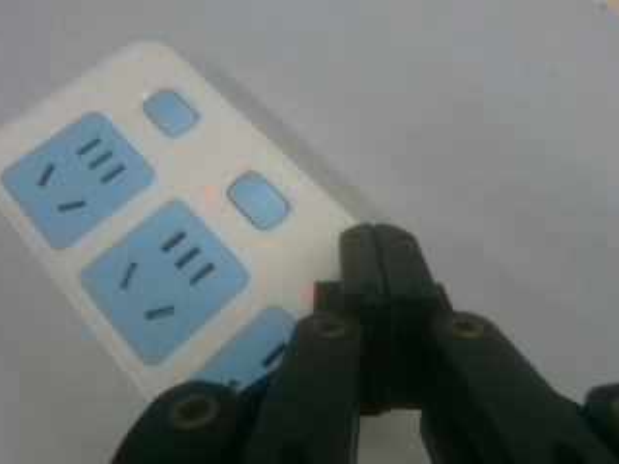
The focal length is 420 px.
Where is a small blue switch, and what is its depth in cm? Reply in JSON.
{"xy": [258, 200], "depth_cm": 12.1}
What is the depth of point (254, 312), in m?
0.110
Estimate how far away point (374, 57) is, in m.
0.175
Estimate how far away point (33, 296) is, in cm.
13.9
